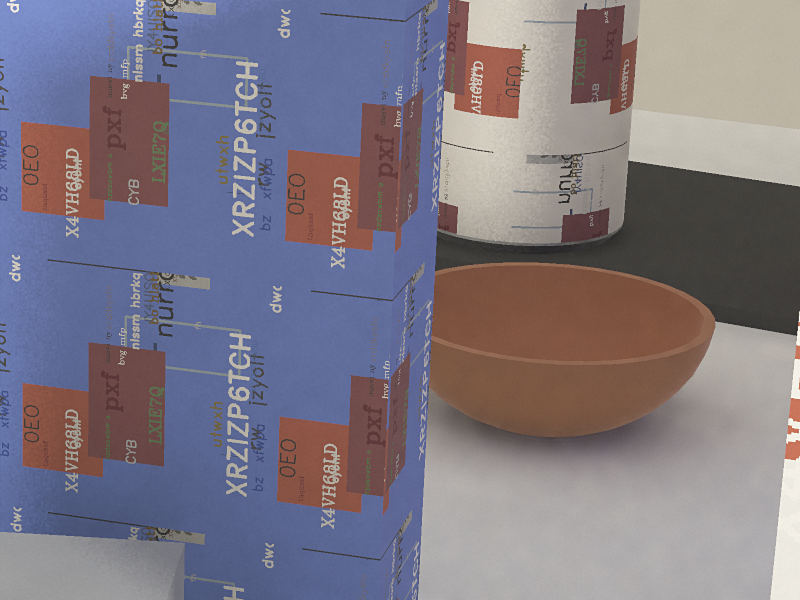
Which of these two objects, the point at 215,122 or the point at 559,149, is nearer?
the point at 215,122

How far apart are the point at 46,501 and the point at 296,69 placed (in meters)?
0.106

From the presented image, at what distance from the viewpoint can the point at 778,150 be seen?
38.18 inches

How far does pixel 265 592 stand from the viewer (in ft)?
1.534

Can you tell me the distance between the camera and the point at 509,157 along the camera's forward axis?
0.776 m

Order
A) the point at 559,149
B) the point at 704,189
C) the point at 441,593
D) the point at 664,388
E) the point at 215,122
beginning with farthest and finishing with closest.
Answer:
the point at 704,189
the point at 559,149
the point at 664,388
the point at 441,593
the point at 215,122

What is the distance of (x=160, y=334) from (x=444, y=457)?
0.181 metres

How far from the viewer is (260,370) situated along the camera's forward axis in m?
0.454

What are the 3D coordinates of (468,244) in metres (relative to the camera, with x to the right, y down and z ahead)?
(0.023, -0.019, 0.793)

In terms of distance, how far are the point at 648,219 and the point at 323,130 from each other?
41.5 cm

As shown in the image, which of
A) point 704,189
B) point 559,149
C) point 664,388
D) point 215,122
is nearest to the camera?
point 215,122

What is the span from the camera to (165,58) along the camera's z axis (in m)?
0.440

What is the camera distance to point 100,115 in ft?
1.464

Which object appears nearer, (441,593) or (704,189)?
(441,593)

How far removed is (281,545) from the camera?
46.4cm

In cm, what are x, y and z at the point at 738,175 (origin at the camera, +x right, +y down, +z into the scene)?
(13.4, -4.9, 92.7)

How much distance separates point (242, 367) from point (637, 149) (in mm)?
527

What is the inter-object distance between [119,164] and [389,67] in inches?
2.27

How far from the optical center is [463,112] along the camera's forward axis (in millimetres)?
778

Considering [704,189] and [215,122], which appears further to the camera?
[704,189]

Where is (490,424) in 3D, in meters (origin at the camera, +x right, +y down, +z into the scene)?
(0.025, 0.034, 0.639)

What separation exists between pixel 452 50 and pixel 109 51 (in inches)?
13.52

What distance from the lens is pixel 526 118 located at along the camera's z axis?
0.771m
